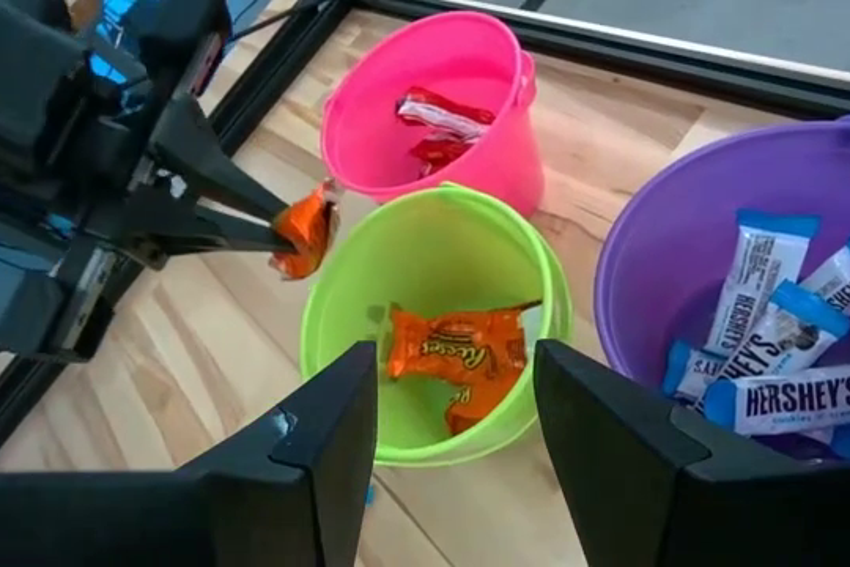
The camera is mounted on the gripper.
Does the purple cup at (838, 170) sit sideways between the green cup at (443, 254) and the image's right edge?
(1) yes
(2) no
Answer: 1
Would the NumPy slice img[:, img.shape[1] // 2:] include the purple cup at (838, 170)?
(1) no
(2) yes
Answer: 2
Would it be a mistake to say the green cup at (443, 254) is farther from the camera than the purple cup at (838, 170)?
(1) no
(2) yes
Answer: 1
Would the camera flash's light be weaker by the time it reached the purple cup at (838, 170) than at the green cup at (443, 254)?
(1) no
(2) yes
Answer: 1
